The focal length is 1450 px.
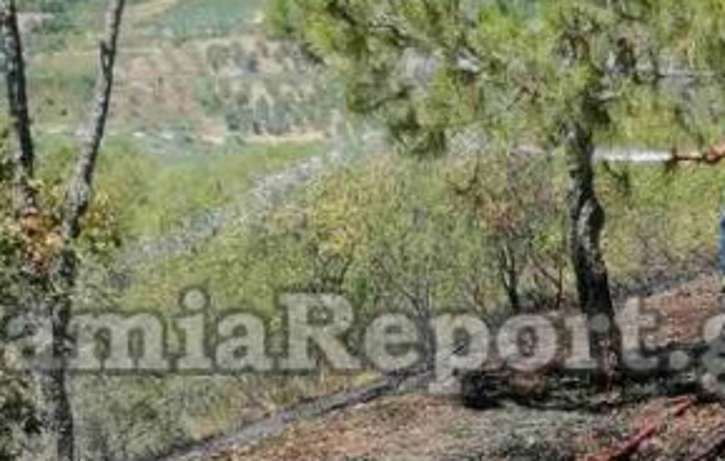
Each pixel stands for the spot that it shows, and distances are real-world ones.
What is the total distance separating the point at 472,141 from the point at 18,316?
11.8ft

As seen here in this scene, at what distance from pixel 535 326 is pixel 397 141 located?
130 inches

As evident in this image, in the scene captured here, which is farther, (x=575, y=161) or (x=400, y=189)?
(x=400, y=189)

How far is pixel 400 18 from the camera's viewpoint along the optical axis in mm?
7195

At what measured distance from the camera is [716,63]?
22.2 ft

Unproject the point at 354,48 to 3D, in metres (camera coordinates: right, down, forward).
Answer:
(-0.04, -0.91, 7.28)

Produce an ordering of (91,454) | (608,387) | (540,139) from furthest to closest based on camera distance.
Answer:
(91,454)
(608,387)
(540,139)

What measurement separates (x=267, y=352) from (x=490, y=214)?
3.12 m

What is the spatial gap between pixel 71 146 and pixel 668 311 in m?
4.82

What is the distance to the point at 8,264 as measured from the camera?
6633 millimetres

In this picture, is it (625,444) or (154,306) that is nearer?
(625,444)

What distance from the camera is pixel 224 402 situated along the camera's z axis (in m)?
15.0

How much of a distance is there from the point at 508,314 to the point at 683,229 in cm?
391

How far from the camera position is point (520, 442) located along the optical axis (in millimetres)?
7383

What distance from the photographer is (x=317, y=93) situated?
8.54m

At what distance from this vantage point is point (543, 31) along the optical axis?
6.57 meters

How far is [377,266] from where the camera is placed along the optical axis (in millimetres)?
14881

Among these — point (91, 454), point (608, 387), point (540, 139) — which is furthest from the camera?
point (91, 454)

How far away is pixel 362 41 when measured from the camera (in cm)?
728

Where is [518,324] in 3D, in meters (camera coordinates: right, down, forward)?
(1.16, 0.70, 10.86)

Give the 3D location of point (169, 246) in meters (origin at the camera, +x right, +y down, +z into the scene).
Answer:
(-2.29, 0.19, 17.23)

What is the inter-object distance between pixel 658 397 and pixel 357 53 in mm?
2472

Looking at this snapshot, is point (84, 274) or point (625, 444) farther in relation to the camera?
point (84, 274)
